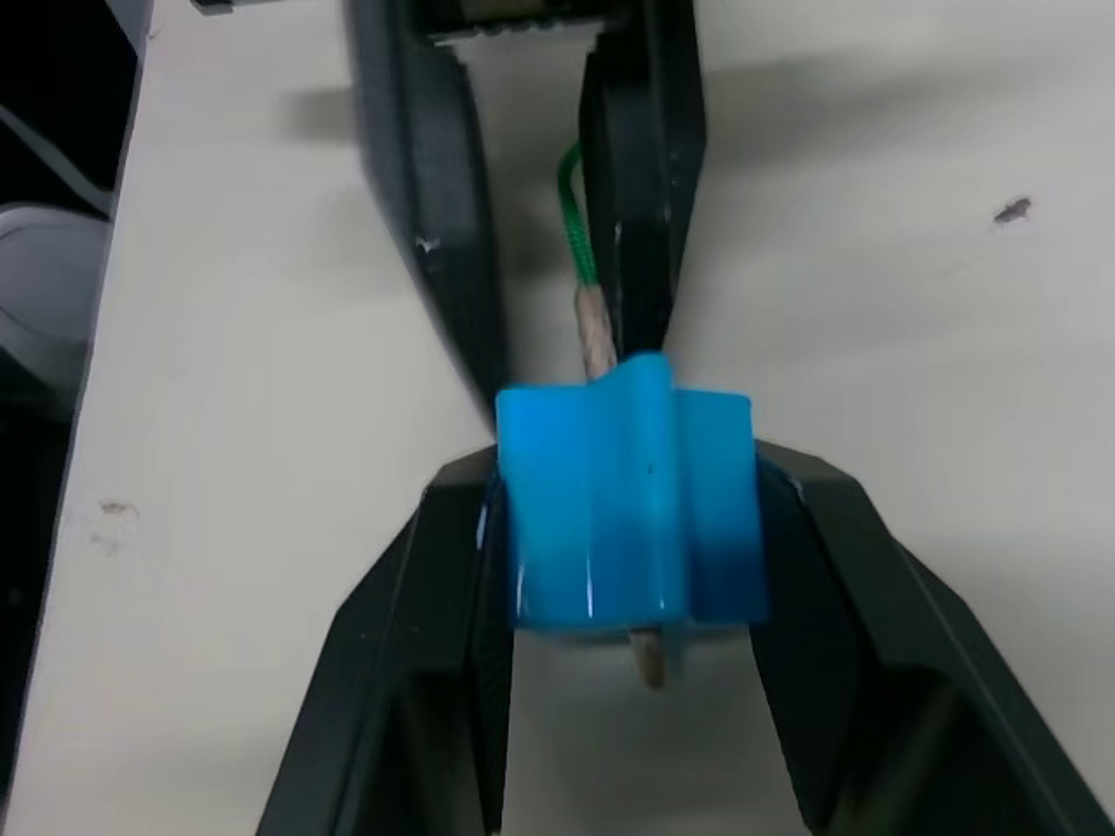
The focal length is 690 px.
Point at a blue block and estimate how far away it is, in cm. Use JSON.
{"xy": [631, 504], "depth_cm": 7.7}
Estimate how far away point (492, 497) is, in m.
0.077
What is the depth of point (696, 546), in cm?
7.7
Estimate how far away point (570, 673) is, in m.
0.093
